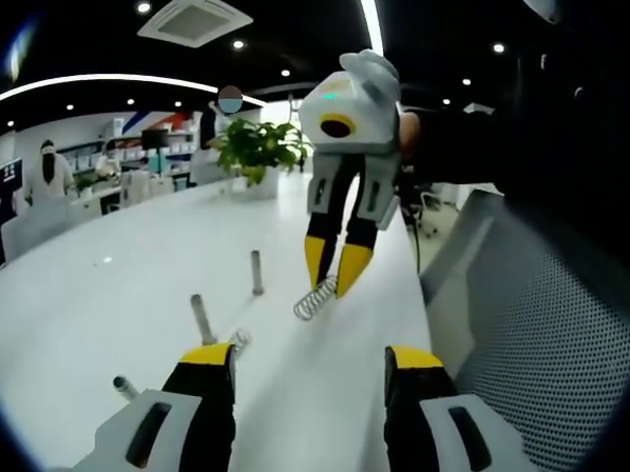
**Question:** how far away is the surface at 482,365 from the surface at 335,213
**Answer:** Estimated: 8.2 inches.

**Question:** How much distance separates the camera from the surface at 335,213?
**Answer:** 7.9 inches from the camera.

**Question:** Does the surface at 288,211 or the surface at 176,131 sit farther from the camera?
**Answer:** The surface at 176,131 is more distant.

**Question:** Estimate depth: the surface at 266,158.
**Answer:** The depth is 30.9 inches.

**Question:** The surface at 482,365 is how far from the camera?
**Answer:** I'd estimate 5.4 inches.

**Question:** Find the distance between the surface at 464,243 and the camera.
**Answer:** 10.2 inches.

